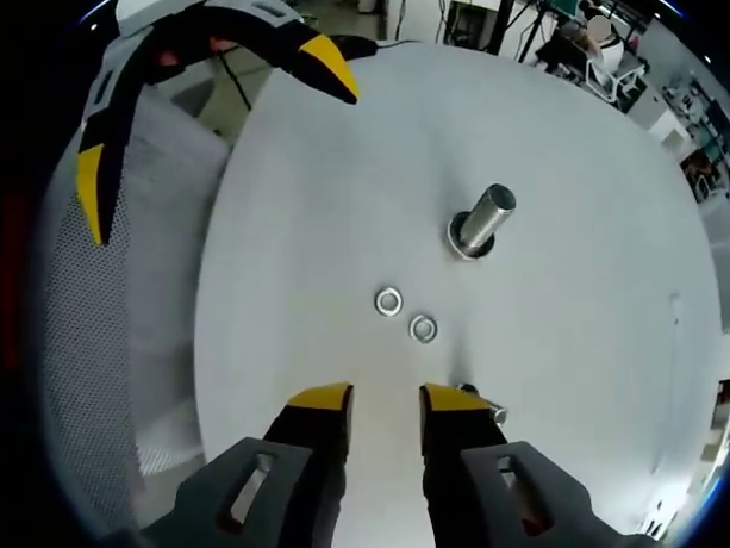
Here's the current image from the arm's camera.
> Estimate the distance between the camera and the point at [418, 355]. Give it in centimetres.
In camera coordinates, the point at [418, 355] has a depth of 15.9 centimeters.
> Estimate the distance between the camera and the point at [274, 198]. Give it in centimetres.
In camera coordinates, the point at [274, 198] has a depth of 19.9 centimeters.
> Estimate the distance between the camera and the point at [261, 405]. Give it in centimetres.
In camera coordinates, the point at [261, 405] has a depth of 15.3 centimeters.
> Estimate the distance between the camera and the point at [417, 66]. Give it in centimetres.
In camera coordinates, the point at [417, 66] has a depth of 25.4 centimeters.
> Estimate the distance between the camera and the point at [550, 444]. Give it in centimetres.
In camera coordinates, the point at [550, 444] has a depth of 12.8 centimeters.
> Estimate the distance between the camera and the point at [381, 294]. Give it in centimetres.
In camera coordinates, the point at [381, 294] has a depth of 17.1 centimeters.
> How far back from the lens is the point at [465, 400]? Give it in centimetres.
The camera depth at the point at [465, 400] is 8.1 centimeters.
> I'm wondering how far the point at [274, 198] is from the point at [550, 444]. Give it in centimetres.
The vector from the point at [550, 444] to the point at [274, 198] has a length of 31.5 centimeters.
